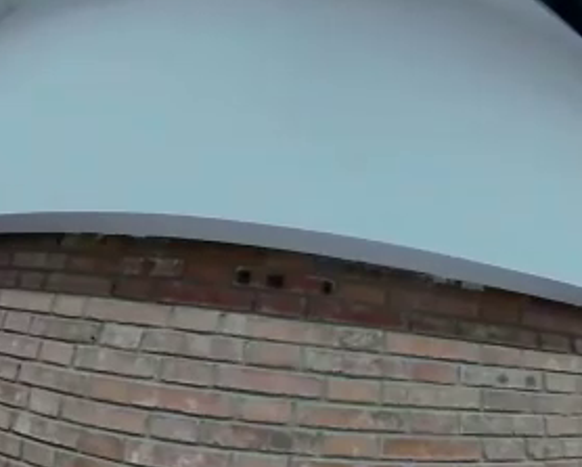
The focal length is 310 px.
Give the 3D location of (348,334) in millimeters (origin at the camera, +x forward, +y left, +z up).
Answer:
(704, -123, -226)

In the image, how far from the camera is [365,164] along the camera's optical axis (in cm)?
80.6

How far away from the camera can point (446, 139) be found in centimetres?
86.8

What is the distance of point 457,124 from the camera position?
0.911m

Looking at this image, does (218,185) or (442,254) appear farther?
(218,185)

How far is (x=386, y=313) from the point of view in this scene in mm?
725

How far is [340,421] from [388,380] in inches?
5.70

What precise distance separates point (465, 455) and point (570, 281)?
531 millimetres

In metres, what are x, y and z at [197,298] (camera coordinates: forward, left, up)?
(0.800, 0.226, -0.144)

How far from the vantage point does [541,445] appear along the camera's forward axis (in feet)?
1.551

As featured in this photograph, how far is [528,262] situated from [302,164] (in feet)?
1.962

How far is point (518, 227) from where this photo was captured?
0.686 m

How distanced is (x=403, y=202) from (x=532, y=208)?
0.384 metres

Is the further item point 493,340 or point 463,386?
point 493,340

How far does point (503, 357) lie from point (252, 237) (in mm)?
683

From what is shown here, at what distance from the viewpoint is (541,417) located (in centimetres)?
51.3

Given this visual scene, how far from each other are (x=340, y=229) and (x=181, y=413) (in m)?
0.523

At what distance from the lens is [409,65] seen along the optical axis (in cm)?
109.3

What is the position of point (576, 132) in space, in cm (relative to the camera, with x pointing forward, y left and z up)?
(96.0, -103.8, 50.7)

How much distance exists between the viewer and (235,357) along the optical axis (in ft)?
2.312
